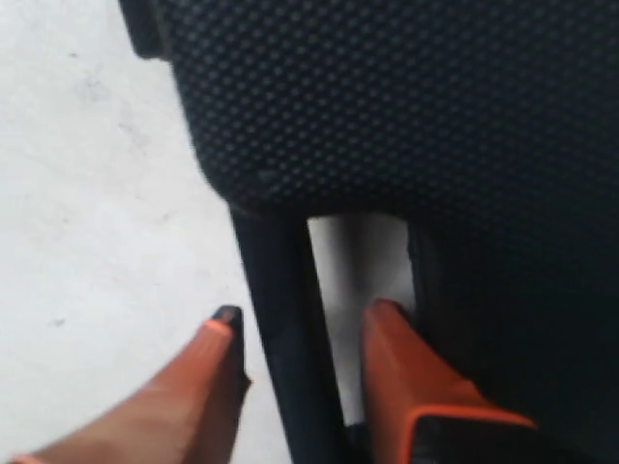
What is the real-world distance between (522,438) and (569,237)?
31 millimetres

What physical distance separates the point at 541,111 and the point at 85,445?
0.250ft

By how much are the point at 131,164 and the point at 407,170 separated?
9.1cm

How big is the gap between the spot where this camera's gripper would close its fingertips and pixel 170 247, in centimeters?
5.3

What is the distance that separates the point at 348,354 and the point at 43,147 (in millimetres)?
107

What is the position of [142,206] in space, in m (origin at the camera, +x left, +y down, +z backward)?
(0.048, -0.002, -0.140)

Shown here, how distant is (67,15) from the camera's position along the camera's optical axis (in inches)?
4.77

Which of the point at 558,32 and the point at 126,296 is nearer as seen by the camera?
the point at 558,32

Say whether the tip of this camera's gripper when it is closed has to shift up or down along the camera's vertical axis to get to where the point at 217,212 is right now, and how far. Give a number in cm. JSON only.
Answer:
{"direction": "up", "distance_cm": 3.2}

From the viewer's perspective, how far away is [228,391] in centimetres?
8.3

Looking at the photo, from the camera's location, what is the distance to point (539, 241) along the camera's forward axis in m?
0.075

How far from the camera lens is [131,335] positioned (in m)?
0.159

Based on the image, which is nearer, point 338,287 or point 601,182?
point 601,182

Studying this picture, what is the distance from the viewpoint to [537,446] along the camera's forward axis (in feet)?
0.207

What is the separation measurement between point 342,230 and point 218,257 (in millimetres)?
40

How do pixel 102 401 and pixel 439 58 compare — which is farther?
pixel 102 401

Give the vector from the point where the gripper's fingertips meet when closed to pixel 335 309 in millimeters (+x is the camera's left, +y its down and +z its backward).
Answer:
(-9, -3, -21)

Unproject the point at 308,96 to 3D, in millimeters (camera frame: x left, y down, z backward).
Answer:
(0, -17, -69)

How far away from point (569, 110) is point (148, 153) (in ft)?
0.343

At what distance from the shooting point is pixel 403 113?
2.74 inches

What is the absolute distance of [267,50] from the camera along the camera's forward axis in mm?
67

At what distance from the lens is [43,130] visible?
13.3 centimetres

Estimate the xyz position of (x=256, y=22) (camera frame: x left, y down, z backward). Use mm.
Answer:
(7, -26, -65)

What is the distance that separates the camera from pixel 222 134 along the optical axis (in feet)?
0.235

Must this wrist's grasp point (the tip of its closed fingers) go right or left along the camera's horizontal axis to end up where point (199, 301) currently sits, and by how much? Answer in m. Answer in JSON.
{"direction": "left", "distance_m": 0.034}
